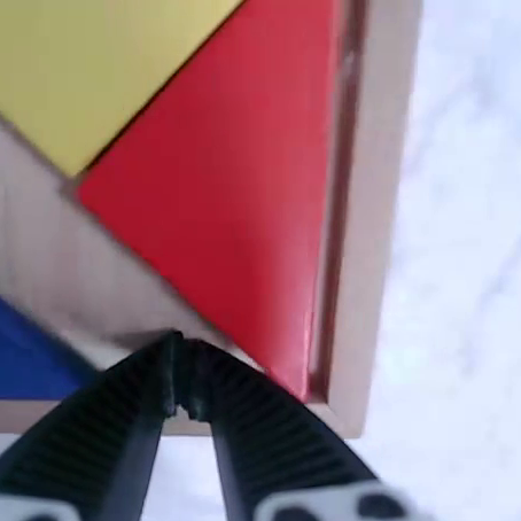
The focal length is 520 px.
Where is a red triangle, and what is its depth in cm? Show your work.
Location: (211, 186)
Endpoints: (85, 180), (325, 199)
Size in the image = sqrt((325 - 85)^2 + (199 - 180)^2) = 241 px
Real size ≈ 4.9 cm
Distance from the camera = focal length * real size / size in the image = 520 * 4.9 / 241 = 10.6 cm
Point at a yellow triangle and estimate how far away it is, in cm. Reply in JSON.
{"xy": [68, 68], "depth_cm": 9.6}
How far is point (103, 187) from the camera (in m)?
0.105
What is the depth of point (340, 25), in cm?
9.6
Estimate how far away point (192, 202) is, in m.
0.106
